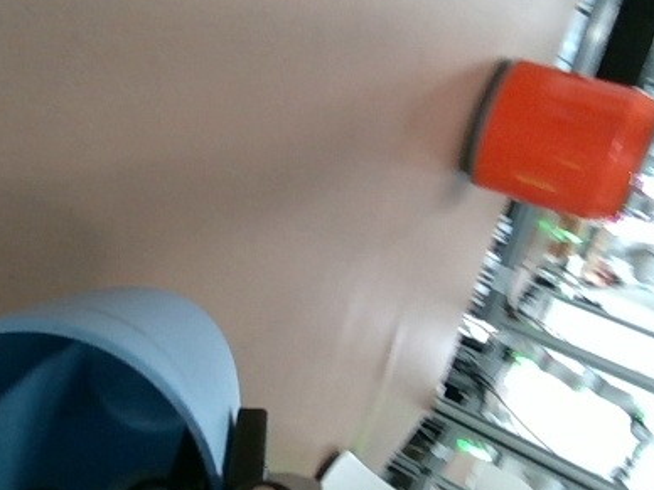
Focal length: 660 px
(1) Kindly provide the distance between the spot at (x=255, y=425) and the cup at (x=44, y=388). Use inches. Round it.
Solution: Looks like 3 inches.
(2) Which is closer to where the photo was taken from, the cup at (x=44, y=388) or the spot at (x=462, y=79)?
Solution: Should be the cup at (x=44, y=388).
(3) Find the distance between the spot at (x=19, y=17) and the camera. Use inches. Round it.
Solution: That's 8 inches.
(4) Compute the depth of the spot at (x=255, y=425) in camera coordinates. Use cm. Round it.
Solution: The camera is 15 centimeters from the spot at (x=255, y=425).
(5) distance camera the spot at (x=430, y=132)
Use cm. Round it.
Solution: I'd say 71 centimeters.
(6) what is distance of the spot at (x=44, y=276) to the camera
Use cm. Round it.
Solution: Close to 28 centimeters.
